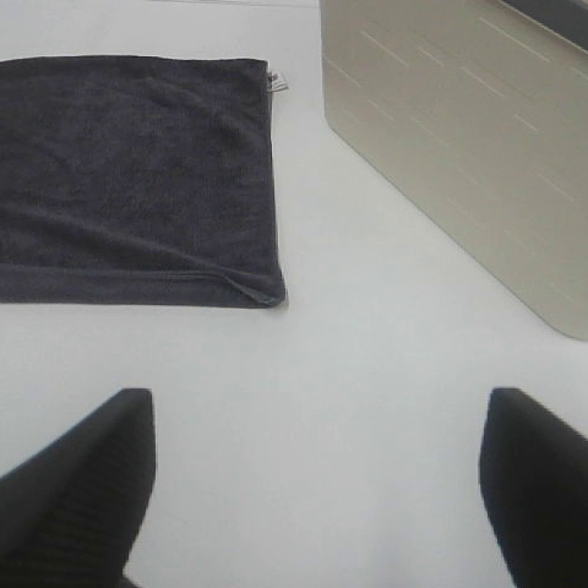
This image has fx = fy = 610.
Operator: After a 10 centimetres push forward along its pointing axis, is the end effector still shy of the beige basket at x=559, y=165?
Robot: yes
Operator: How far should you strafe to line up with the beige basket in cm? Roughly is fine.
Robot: 14 right
